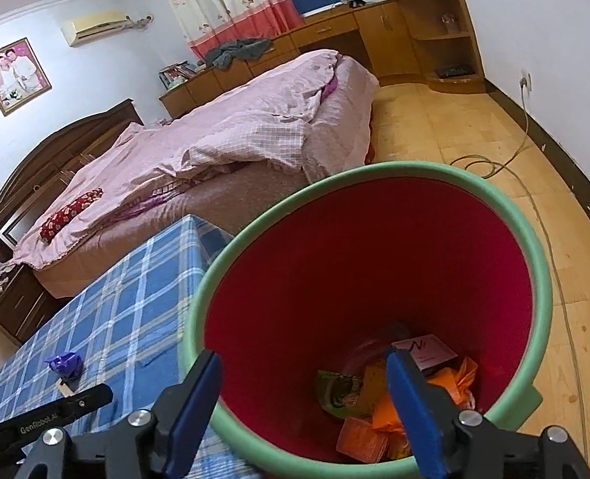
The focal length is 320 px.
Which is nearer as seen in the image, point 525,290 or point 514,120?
point 525,290

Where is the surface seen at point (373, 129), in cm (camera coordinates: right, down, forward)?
(49.1, -71.6, 193.8)

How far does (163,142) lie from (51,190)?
3.803ft

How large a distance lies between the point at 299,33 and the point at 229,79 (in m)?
0.88

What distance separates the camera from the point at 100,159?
2155mm

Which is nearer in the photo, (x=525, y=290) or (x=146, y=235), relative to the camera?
(x=525, y=290)

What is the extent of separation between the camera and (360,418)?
302mm

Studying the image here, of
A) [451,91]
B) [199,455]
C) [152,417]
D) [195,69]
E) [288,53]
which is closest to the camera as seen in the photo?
[152,417]

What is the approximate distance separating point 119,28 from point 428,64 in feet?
10.59

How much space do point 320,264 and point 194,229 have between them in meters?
0.21

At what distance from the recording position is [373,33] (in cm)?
234.5

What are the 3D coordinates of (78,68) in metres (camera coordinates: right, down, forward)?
(-2.085, -1.728, 2.267)

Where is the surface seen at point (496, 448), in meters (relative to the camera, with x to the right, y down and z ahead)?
(0.049, 0.049, 0.054)

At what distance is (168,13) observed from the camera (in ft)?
9.49

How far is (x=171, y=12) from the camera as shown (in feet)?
9.46

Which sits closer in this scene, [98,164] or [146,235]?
[146,235]

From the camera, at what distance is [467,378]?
27.6cm

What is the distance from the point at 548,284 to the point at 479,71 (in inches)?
91.48

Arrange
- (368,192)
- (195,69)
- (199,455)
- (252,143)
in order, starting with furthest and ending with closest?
1. (195,69)
2. (252,143)
3. (368,192)
4. (199,455)

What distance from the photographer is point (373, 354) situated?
0.38 metres

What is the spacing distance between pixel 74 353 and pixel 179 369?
7.25 inches

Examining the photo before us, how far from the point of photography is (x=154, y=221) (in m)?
0.98

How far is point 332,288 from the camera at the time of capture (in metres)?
0.33
